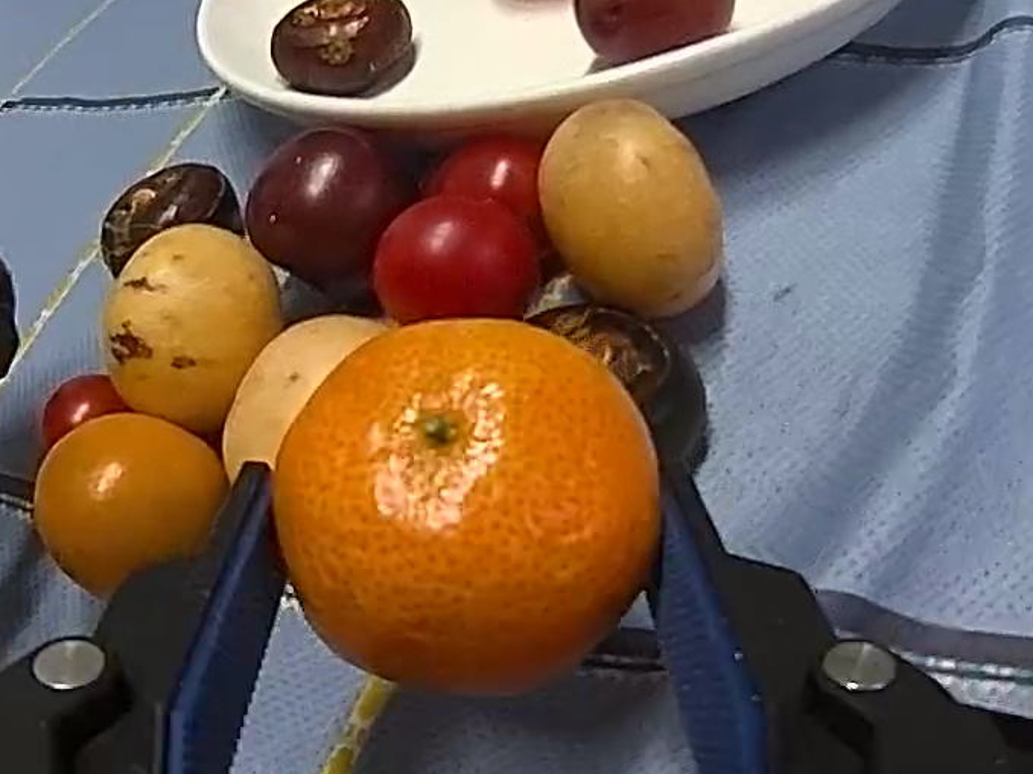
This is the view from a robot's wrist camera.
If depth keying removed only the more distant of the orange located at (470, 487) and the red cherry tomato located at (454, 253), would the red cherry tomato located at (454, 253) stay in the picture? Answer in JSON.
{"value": "no"}
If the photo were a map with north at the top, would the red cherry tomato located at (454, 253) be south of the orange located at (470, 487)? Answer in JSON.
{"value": "no"}
